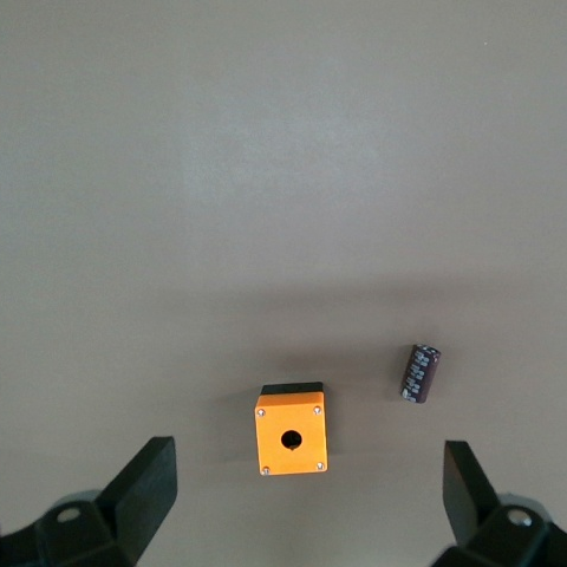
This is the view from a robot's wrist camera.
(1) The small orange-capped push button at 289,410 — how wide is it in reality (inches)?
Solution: 2.8 inches
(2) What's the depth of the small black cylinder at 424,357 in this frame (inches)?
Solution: 20.2 inches
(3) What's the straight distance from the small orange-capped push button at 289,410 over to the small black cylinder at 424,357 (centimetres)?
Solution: 15.9 centimetres
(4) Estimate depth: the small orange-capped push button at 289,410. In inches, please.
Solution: 18.8 inches
